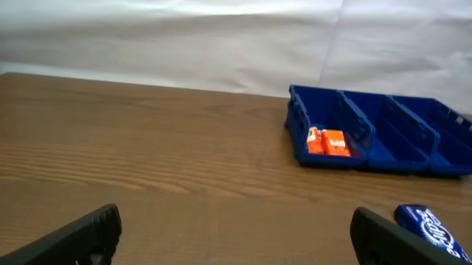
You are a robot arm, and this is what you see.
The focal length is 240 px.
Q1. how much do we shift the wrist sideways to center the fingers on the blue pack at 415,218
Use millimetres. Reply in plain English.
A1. In the left-right direction, the blue pack at 415,218 is displaced from the claw by 210 millimetres to the right.

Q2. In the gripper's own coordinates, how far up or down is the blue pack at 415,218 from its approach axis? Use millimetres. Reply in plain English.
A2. For the arm to point straight at the blue pack at 415,218, its up/down shift in the gripper's frame is 142 millimetres down.

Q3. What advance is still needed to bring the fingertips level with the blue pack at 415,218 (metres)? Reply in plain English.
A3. Along the gripper's pointing direction, the blue pack at 415,218 lies ahead of the fingertips by 0.150 metres.

